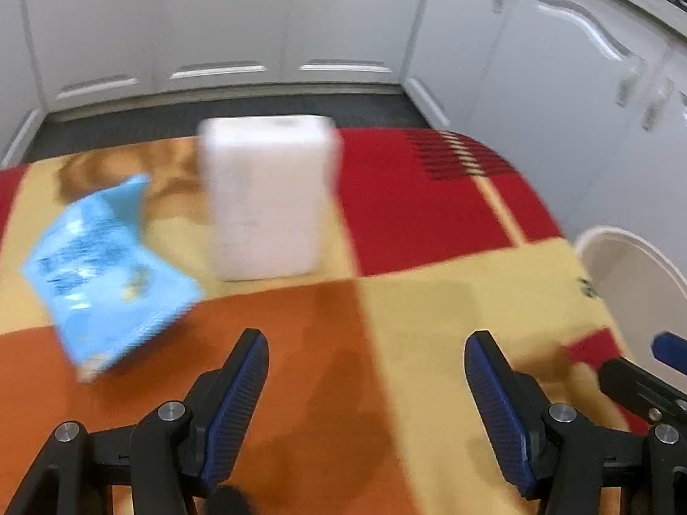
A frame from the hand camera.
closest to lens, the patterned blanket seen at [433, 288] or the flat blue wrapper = flat blue wrapper
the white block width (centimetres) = 5.9
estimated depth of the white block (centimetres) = 16.7
